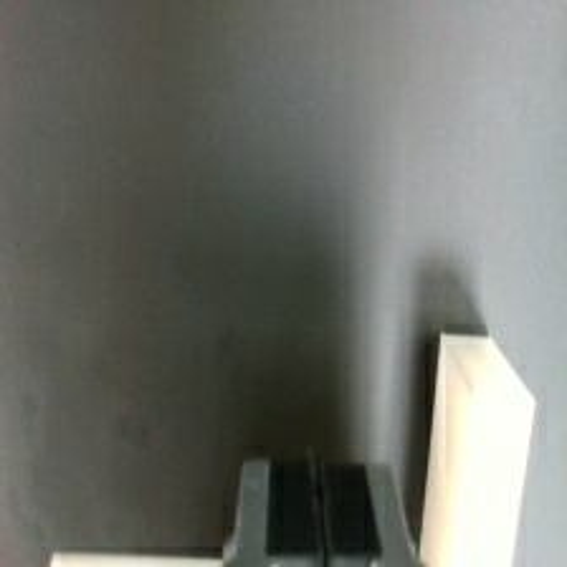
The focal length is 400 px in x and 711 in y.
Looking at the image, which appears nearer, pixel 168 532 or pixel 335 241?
pixel 335 241

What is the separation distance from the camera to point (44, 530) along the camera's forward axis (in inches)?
7.04

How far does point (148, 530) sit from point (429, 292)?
135 mm

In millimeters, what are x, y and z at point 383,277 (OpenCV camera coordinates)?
(38, 0, 160)

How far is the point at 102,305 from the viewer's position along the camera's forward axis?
6.33 inches

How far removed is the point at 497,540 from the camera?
0.144 meters

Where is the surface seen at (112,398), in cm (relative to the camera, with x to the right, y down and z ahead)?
(-7.3, 2.8, 16.8)

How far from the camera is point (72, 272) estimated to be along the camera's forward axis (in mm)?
158

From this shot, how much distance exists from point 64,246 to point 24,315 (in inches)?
0.97

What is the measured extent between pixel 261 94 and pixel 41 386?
0.114m

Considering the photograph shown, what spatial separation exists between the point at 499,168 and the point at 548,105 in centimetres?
2.1

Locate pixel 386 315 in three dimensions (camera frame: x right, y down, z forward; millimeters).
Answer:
(40, 8, 163)

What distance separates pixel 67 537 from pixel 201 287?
9.3cm

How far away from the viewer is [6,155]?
150 millimetres

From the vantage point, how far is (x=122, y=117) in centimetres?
14.8

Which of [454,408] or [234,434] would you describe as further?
[234,434]

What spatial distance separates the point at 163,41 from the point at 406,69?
0.288 ft

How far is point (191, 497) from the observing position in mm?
177

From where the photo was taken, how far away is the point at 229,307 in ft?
0.529

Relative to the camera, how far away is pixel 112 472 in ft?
0.571

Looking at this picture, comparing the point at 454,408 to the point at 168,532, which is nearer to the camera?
the point at 454,408
